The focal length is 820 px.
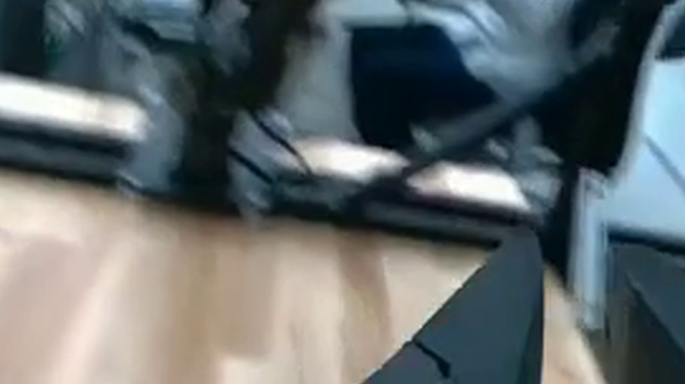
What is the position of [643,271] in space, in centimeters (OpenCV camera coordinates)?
(3.4, 0.9, 8.9)

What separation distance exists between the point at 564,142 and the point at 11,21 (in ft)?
5.294

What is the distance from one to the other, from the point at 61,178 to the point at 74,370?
0.249 meters

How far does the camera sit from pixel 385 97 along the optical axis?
2.304m

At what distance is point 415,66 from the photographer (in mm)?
2241

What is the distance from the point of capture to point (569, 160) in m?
0.800

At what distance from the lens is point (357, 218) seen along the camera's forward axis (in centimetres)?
82.0

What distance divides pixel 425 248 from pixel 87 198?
311 mm

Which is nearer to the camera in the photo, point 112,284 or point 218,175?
point 112,284

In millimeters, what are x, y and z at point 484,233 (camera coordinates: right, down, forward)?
(147, 43, 839)

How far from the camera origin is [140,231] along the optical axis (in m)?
0.752

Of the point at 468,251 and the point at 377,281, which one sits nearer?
the point at 377,281

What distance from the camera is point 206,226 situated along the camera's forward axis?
2.549 feet

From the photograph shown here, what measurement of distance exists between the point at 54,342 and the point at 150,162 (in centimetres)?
22.7

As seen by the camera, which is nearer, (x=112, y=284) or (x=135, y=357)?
(x=135, y=357)

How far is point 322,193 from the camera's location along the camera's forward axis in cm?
82.6

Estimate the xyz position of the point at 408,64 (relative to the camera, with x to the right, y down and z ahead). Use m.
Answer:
(0.185, -0.352, 2.255)

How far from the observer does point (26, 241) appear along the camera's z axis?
2.320 feet

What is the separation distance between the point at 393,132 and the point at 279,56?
1.644m

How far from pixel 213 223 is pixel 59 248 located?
0.132 metres

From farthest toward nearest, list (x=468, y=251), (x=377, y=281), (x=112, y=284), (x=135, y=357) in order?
(x=468, y=251) > (x=377, y=281) > (x=112, y=284) > (x=135, y=357)

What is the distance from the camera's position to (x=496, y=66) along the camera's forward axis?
220.4 cm

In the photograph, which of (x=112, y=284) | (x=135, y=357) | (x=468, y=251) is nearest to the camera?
(x=135, y=357)
